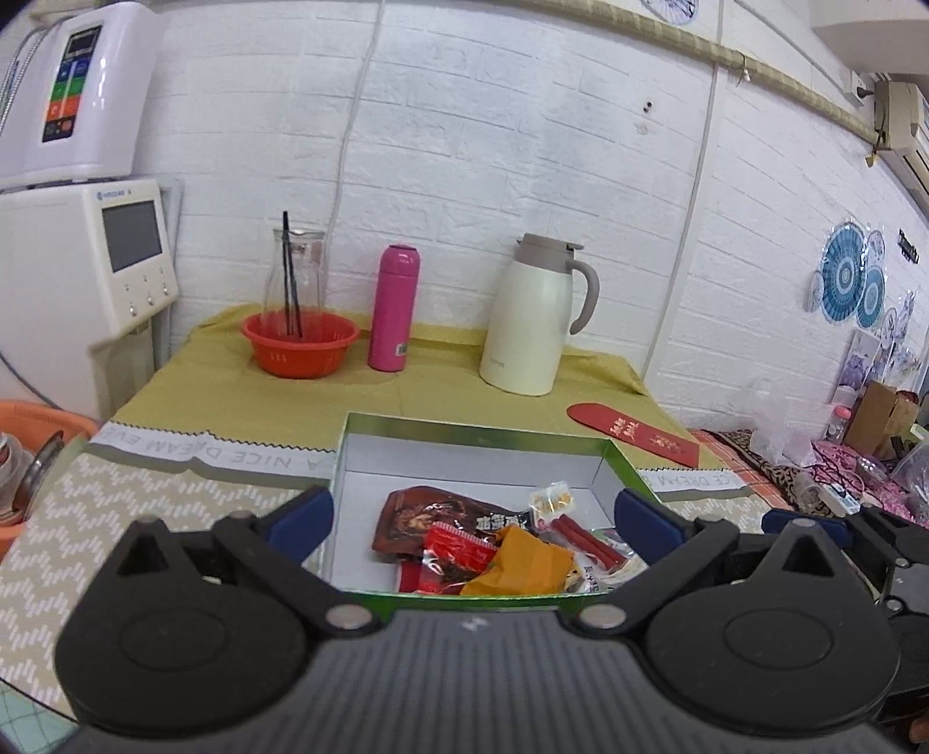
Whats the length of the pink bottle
About 7.9 in, I think.

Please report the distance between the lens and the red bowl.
Looks like 22.3 in.

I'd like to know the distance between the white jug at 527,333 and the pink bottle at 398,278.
About 8.7 in.

